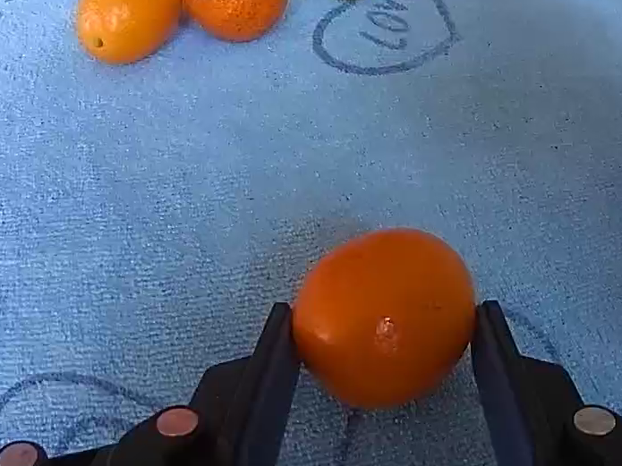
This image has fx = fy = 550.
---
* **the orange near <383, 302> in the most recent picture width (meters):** 0.038
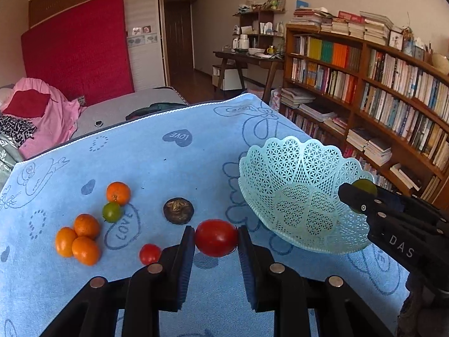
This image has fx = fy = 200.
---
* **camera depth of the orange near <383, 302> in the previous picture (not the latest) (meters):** 0.101
